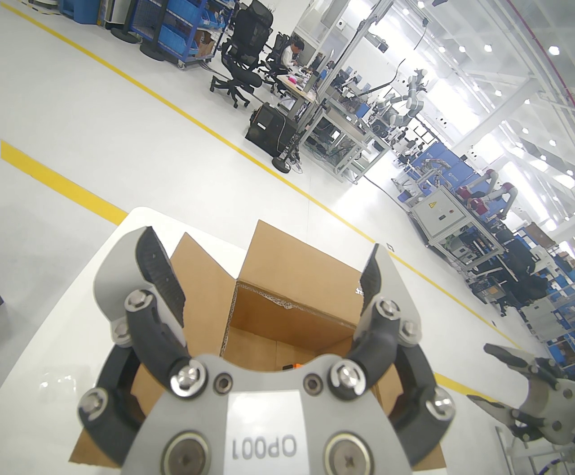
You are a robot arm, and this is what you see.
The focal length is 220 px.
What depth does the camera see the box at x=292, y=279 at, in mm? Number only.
392
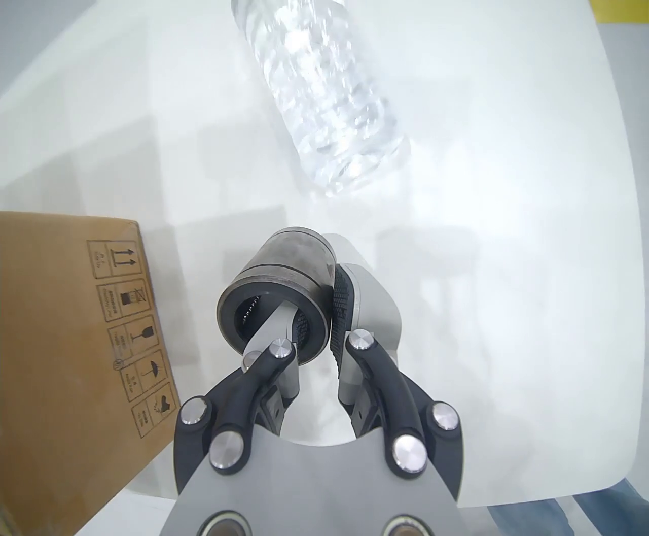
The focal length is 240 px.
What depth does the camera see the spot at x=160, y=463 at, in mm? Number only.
310
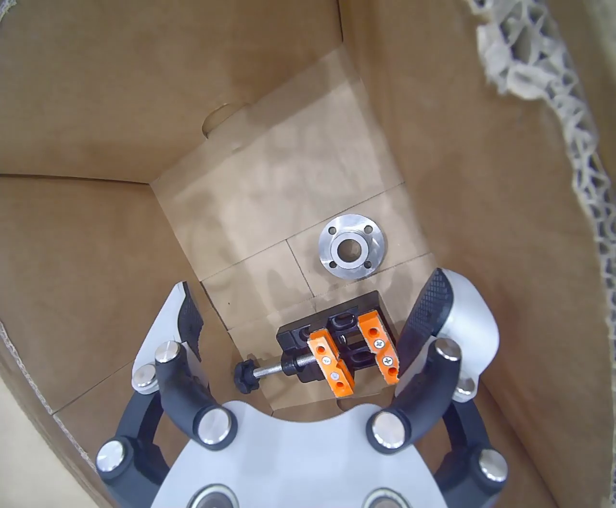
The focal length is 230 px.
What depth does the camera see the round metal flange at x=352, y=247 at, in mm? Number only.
211
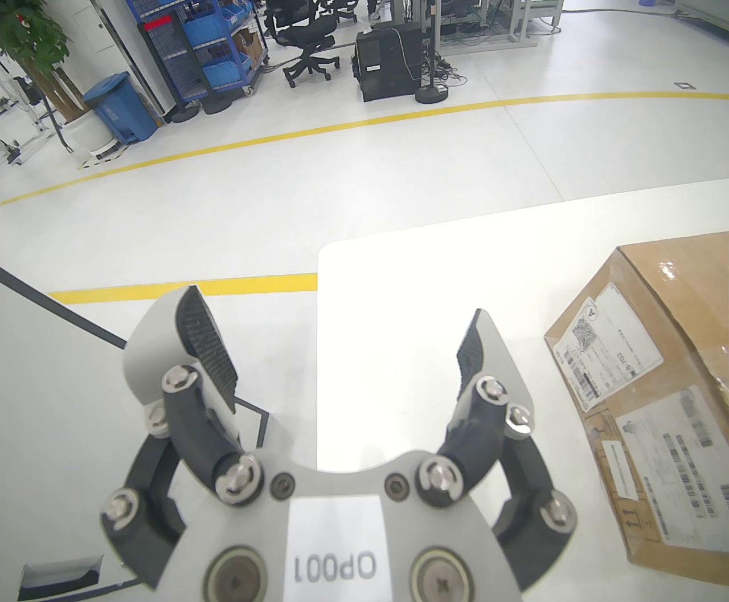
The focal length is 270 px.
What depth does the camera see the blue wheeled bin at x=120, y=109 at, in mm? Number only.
2324
